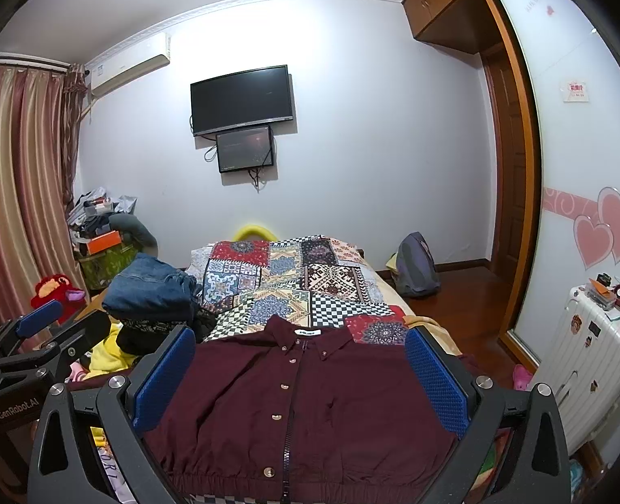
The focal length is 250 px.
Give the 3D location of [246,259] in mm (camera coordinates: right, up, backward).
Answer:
(-267, -33, -1033)

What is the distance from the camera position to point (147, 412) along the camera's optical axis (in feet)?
0.187

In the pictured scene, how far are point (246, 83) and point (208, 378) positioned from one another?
5.921ft

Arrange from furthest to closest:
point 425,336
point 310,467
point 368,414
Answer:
point 368,414, point 310,467, point 425,336

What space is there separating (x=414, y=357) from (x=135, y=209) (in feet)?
7.486

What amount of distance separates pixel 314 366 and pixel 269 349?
11.3cm

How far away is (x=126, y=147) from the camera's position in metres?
1.559

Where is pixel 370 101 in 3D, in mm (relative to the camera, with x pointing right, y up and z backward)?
(461, 1117, -1582)

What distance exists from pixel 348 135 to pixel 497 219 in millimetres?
1519

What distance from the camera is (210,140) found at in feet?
5.322

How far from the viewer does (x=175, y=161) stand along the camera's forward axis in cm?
164.8

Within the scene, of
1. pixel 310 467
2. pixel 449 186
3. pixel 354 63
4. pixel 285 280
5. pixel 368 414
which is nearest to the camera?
pixel 310 467

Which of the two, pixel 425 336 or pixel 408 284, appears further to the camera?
pixel 408 284

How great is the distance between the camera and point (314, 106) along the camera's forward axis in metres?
1.583

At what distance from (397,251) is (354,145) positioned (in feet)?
2.808

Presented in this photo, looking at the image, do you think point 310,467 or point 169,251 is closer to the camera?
point 310,467

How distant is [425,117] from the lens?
162.2 cm

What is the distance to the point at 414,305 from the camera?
61.88 inches

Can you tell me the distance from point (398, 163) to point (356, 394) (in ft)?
5.735

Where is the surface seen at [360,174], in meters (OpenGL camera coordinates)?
(0.376, 0.571, -1.755)

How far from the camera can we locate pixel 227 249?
1.054 meters

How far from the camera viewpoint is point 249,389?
348 mm

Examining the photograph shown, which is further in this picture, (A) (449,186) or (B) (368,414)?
(A) (449,186)
